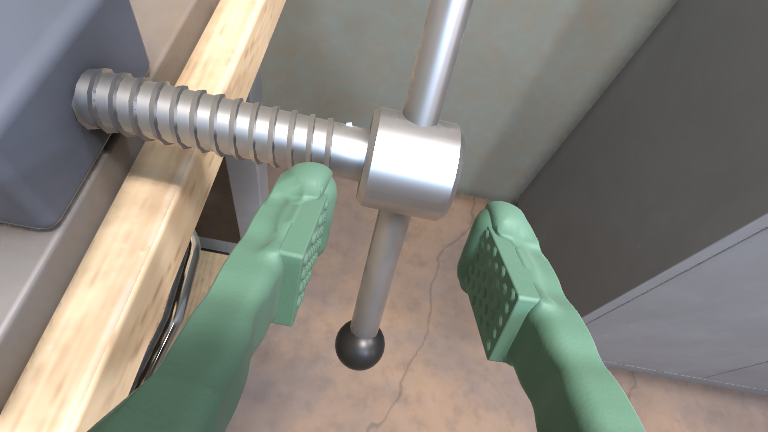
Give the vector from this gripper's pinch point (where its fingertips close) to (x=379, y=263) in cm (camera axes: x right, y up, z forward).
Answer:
(-0.6, -1.4, 3.0)

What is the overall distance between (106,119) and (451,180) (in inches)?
4.24

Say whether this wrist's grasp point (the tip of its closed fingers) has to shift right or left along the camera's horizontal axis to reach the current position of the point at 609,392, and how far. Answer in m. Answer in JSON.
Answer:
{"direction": "right", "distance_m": 0.037}

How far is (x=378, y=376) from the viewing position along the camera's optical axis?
1033 mm

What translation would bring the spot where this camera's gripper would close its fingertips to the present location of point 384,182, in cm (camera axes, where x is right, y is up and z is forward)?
(-0.5, 1.4, 0.2)

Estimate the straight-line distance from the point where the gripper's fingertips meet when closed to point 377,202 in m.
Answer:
0.01

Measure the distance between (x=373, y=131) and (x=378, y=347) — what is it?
9.4cm

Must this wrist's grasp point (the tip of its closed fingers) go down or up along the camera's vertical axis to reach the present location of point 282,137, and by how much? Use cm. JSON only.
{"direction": "up", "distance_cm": 2.8}

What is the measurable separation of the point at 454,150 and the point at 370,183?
28mm

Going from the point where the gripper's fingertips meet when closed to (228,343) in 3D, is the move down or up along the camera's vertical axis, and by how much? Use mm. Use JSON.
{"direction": "down", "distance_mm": 18}

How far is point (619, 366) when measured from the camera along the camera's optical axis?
3.625 feet

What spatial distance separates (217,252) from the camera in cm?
88.0

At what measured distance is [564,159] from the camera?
1080mm

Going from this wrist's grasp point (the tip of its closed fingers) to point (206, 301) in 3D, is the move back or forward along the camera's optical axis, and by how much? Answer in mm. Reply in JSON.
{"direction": "back", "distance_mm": 54}

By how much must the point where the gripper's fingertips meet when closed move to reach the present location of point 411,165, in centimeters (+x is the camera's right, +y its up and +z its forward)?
(0.4, 1.9, 0.0)

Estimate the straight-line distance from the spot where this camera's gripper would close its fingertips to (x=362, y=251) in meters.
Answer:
1.06

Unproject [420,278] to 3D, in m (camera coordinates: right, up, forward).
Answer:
(0.096, -0.164, 1.179)

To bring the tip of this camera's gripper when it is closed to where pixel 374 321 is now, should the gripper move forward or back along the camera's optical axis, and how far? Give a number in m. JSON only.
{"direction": "forward", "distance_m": 0.044}

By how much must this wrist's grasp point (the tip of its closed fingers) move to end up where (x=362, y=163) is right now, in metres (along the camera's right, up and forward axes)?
(-0.012, 0.020, 0.008)

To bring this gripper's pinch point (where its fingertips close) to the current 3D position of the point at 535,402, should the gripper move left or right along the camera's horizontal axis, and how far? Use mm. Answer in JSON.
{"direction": "right", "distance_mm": 28}
